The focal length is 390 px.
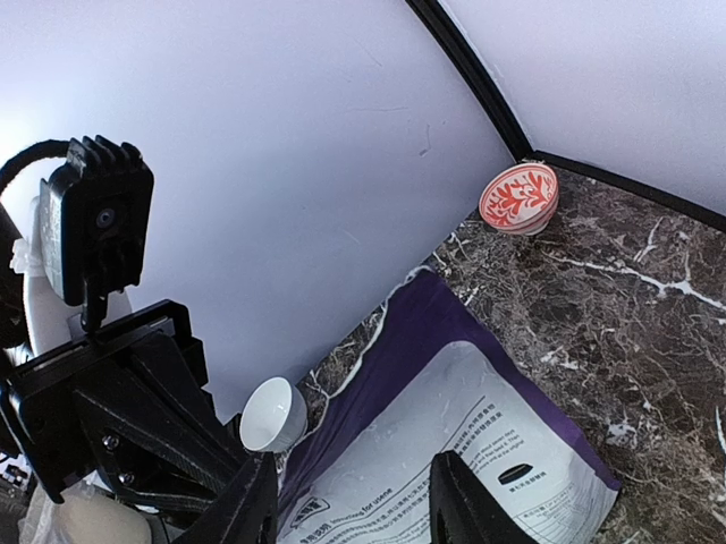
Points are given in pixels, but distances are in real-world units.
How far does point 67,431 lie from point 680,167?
559mm

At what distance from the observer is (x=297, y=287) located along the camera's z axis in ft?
2.02

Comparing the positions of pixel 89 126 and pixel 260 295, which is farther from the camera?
pixel 260 295

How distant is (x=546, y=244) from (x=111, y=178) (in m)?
0.48

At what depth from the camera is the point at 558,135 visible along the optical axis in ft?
1.69

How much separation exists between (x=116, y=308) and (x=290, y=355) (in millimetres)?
527

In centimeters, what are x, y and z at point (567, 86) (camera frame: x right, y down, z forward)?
(27.6, -23.9, 40.8)

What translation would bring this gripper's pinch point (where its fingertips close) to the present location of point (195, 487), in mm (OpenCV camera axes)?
(-58, 28, 27)

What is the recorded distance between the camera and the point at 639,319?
319 mm

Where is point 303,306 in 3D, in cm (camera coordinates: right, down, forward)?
(-8.1, 5.5, 63.5)

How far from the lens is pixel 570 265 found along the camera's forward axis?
41.7 cm

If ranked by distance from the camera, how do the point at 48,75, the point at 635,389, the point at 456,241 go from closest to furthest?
the point at 635,389, the point at 48,75, the point at 456,241

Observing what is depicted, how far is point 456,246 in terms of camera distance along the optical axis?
580 mm

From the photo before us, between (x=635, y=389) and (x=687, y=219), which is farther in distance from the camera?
(x=687, y=219)

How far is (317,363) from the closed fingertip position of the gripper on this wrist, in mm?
613

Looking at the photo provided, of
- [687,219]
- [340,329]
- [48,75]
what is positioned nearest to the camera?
[687,219]

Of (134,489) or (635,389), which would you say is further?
(635,389)

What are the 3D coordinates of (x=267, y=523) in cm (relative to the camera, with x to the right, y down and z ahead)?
(-2.1, 6.2, 8.2)

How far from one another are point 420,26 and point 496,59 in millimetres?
125

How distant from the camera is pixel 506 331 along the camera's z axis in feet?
1.41

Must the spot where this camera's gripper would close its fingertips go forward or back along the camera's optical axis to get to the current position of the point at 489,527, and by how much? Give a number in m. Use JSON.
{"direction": "back", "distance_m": 0.036}

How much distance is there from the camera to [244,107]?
18.92 inches

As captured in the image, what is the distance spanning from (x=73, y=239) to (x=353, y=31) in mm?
514

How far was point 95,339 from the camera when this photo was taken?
0.14m

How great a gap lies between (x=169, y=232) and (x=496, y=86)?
55.2 centimetres

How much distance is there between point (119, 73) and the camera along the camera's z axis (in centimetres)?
40.3

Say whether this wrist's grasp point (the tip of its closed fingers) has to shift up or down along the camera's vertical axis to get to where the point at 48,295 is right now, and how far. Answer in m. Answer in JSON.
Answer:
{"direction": "up", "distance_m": 0.043}
